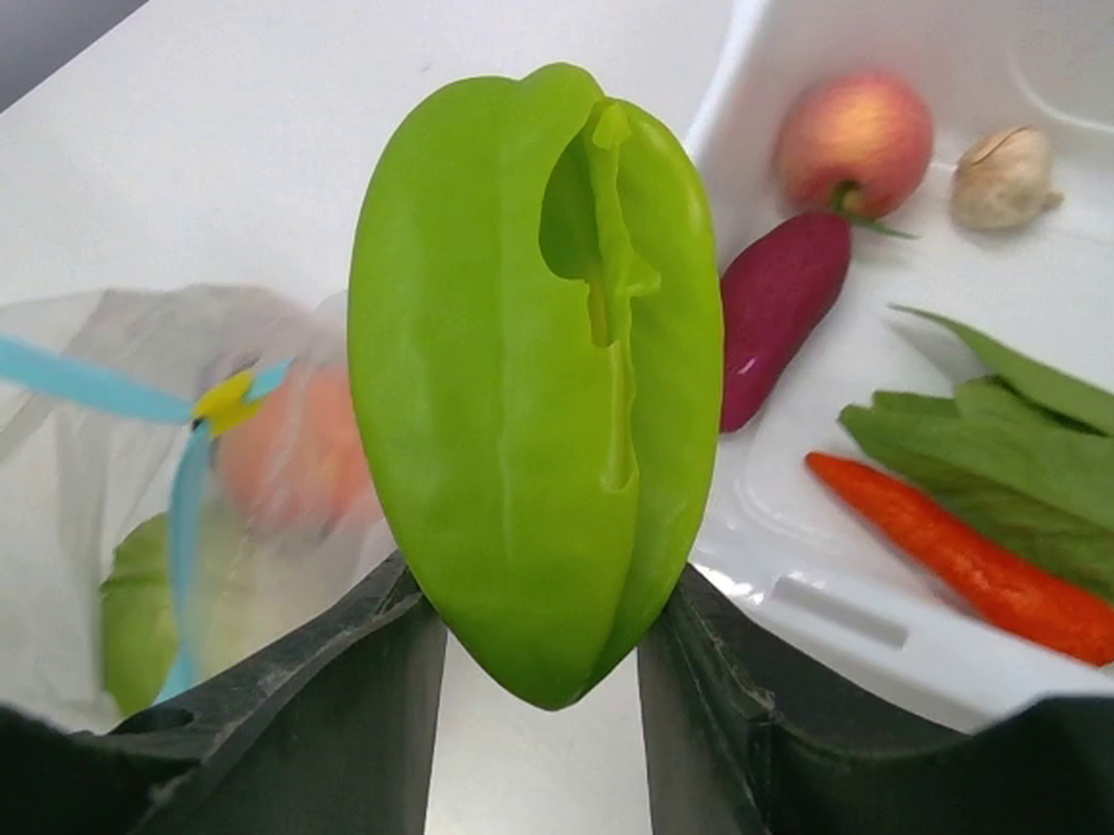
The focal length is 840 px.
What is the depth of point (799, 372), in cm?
41.3
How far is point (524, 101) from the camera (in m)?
0.092
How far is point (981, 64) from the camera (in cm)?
39.3
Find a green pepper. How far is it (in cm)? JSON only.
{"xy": [535, 279], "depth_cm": 8.7}
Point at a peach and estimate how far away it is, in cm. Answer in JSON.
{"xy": [855, 136], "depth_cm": 38.1}
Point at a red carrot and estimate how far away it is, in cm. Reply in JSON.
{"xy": [1025, 599], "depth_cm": 34.2}
